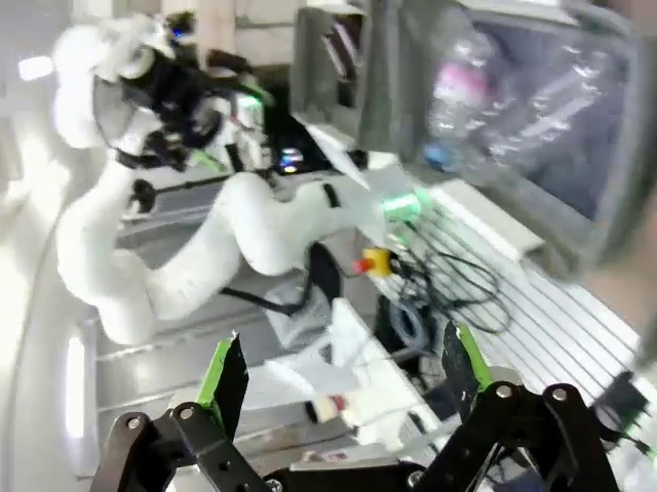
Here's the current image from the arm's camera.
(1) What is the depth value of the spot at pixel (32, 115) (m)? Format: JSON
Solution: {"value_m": 2.60}
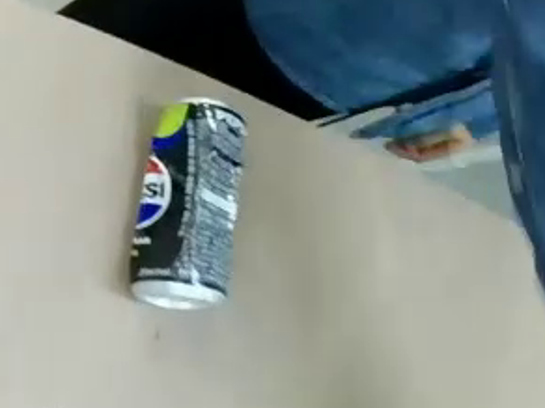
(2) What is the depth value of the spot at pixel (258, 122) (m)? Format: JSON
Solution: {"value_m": 0.48}
